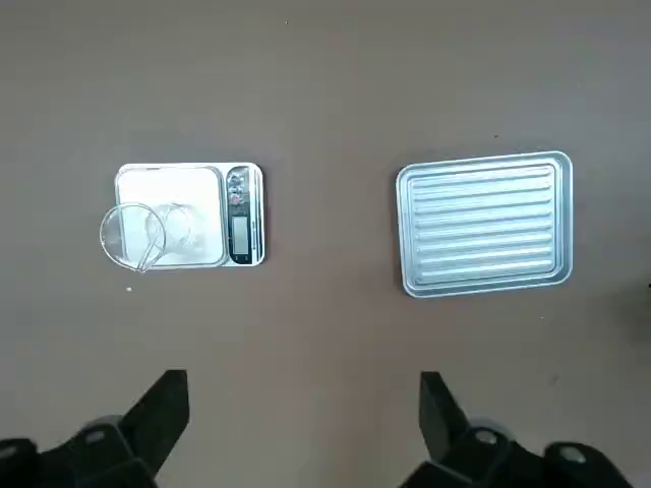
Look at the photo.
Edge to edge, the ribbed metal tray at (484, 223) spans 257 mm.
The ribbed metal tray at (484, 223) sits 587 mm from the camera.
